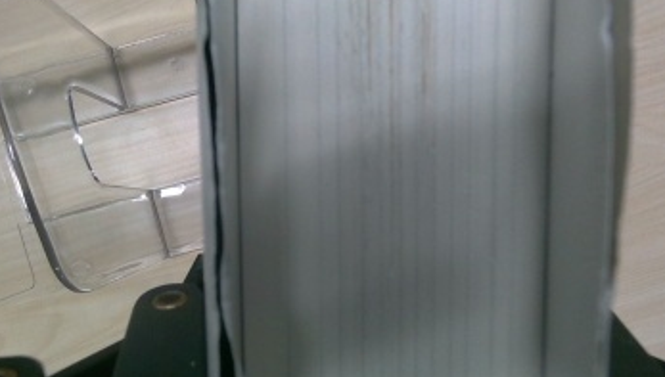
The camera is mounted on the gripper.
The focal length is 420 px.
Input: From the camera's point of view, which is nearer: the surface at (343, 356) or the surface at (644, 133)?
Output: the surface at (343, 356)
Input: Depth of the surface at (641, 312) from the viewer?
Output: ~30.2 cm
Input: Range to the surface at (100, 20)?
Output: ~25.8 cm
Input: How far away does the surface at (33, 155) sit from the point where this was shot?
Output: ~25.5 cm
Input: Can you see whether the surface at (508, 154) or the surface at (20, 67) is farther from the camera?
Output: the surface at (20, 67)
